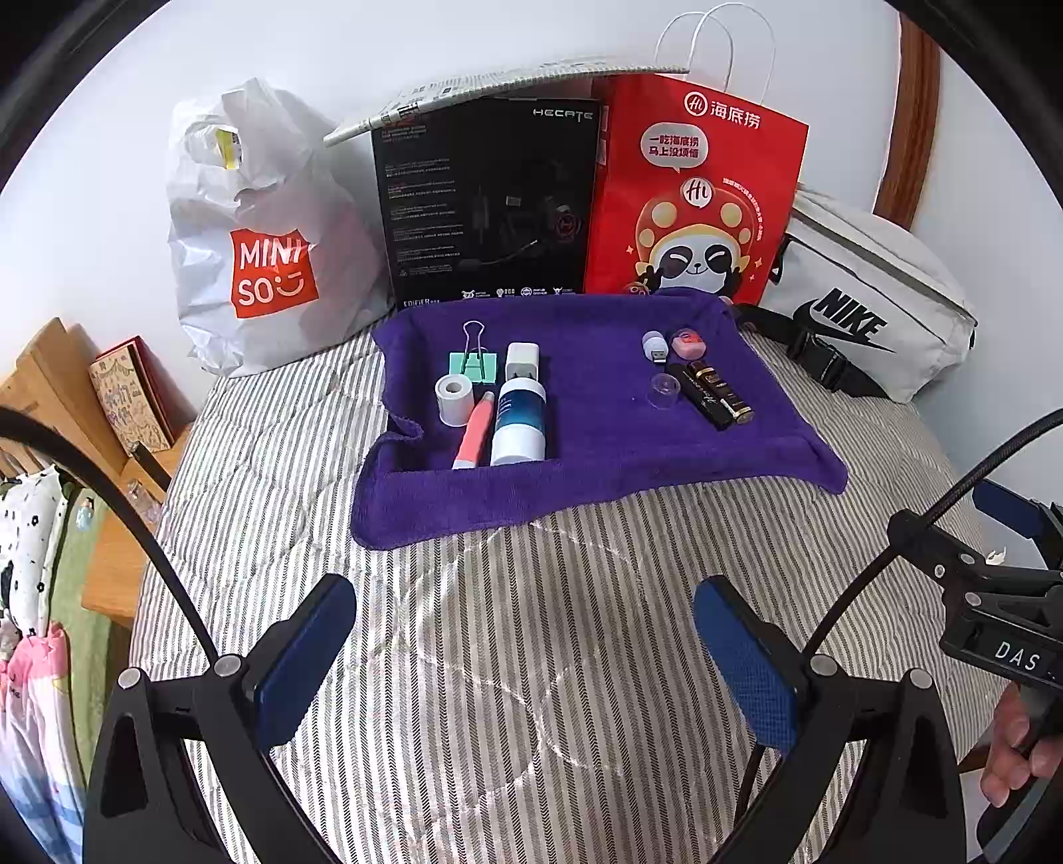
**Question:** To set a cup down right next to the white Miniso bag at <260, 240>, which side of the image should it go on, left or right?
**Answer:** Left

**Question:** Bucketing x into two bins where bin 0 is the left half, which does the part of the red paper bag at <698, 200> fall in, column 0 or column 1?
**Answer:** Column 1

